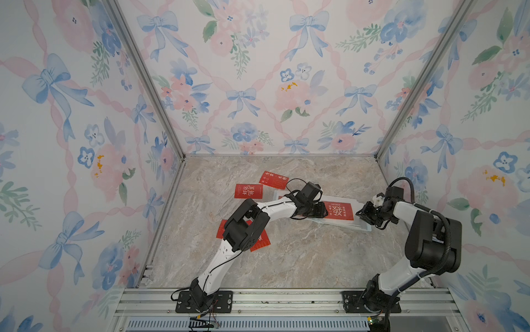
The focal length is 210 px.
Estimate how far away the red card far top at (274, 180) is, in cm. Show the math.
Physical size ≈ 14.2 cm
Edge pixels: (262, 176), (287, 183)
Size in the image = √((287 - 262)² + (183 - 176)²) = 26 px
Depth = focal length · physical size / size in the image = 210 · 14.2 / 26 = 114.7 cm
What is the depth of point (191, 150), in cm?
124.8
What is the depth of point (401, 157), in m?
1.05
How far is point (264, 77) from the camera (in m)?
0.92
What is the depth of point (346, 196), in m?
1.06
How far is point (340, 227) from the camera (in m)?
0.95
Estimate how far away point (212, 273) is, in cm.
62.4
